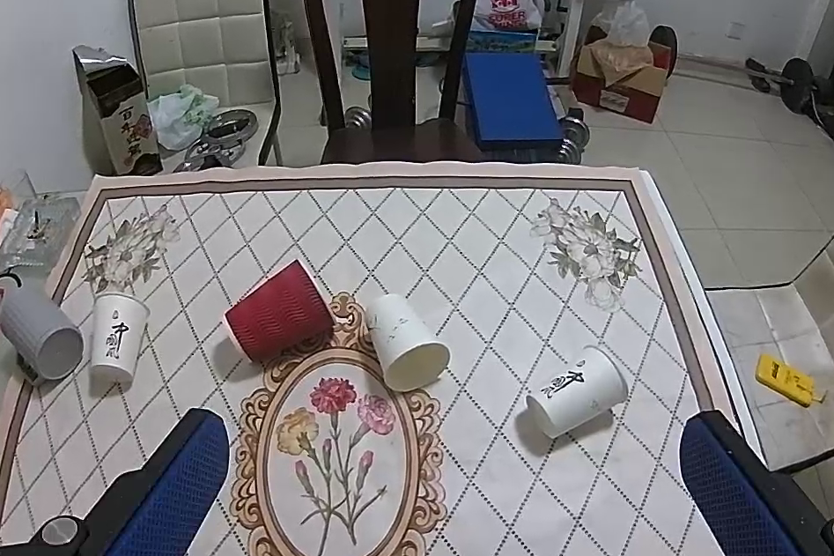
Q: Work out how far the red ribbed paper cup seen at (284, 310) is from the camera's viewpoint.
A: 55.7 cm.
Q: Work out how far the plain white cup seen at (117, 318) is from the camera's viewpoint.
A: 53.8 cm.
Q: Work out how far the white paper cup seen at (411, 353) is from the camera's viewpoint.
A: 53.7 cm.
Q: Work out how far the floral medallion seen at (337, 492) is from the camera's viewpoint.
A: 49.8 cm.
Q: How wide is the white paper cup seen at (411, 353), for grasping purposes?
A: 6.1 cm.
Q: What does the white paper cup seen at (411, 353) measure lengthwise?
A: 10.2 cm.
